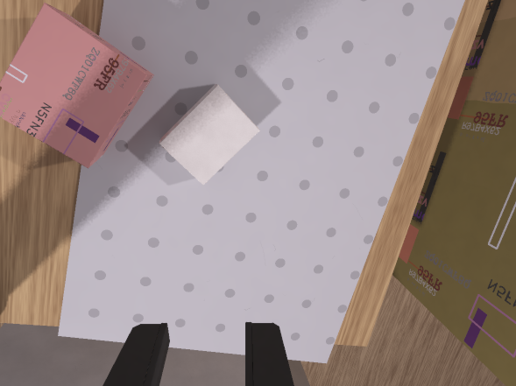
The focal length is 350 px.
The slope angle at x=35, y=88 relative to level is 0 deg.
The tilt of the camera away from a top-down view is 21 deg.
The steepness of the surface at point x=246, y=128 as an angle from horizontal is 0 deg.
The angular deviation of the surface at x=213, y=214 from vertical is 90 deg.
